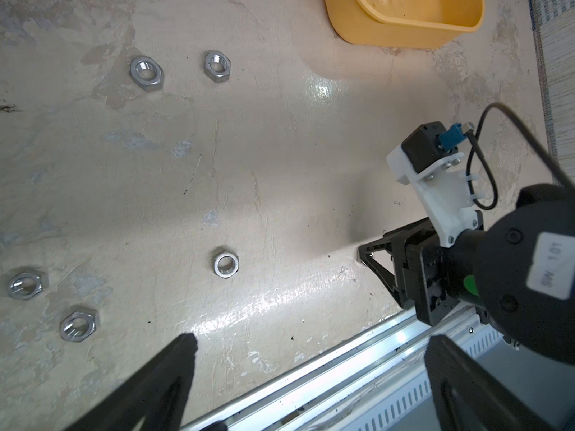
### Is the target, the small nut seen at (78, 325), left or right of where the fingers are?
left

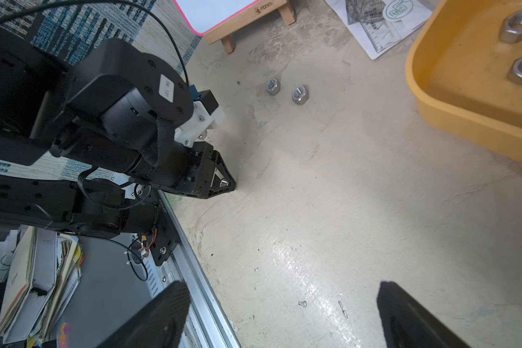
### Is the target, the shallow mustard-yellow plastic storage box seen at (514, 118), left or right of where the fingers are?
right

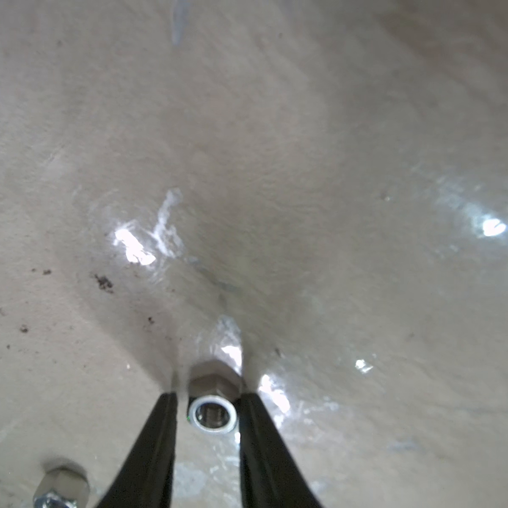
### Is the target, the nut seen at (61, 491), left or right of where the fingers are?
left

